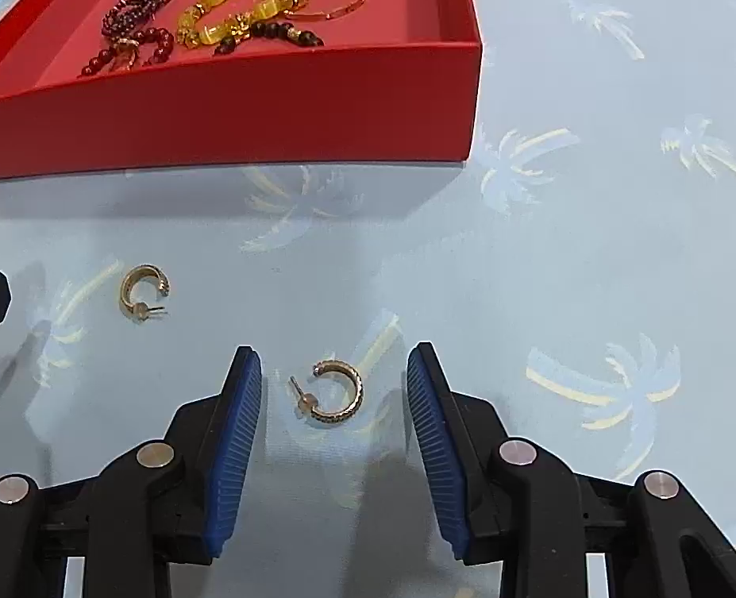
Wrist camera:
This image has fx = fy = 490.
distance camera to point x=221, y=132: 6 inches
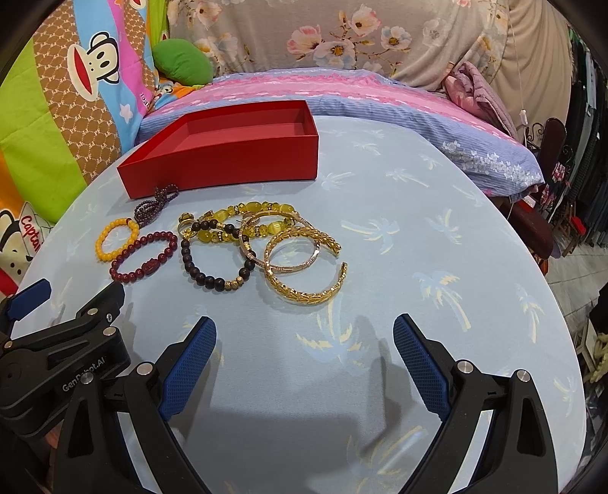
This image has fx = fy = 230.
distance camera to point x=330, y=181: 10 inches
